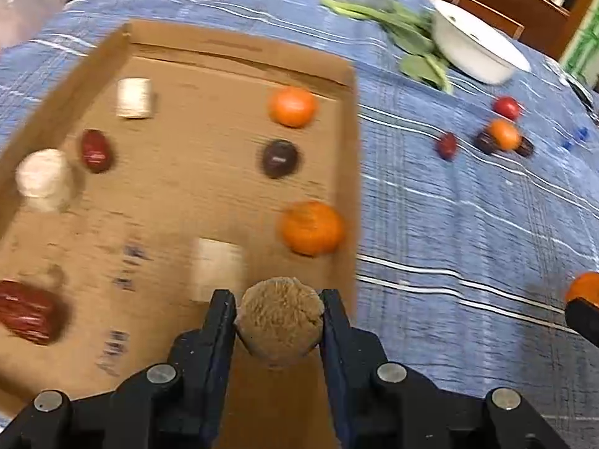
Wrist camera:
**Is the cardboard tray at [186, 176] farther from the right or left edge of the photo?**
right

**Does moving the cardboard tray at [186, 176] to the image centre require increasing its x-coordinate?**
yes

